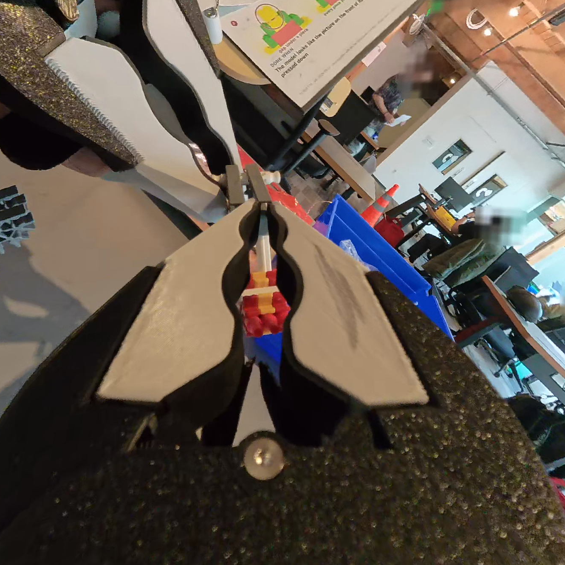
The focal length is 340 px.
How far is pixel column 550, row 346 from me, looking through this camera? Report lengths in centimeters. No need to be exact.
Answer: about 226 cm
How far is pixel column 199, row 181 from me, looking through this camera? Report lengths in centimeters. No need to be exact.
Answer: about 14 cm
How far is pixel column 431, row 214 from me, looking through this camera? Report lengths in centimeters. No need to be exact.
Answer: about 416 cm
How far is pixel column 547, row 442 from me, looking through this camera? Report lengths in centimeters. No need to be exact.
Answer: about 262 cm
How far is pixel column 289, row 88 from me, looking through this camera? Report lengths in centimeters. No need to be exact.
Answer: about 31 cm
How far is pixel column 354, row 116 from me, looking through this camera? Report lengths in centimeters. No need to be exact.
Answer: about 239 cm
